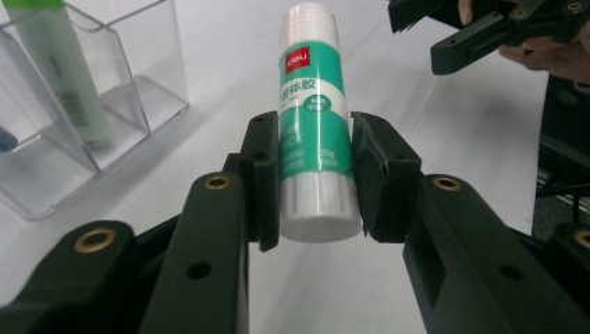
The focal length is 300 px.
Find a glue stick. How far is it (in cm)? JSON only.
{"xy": [320, 219], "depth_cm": 8.1}
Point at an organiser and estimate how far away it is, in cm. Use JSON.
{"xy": [57, 153], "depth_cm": 19.4}
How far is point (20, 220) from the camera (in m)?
0.17
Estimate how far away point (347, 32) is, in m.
0.34
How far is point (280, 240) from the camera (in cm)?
18.6
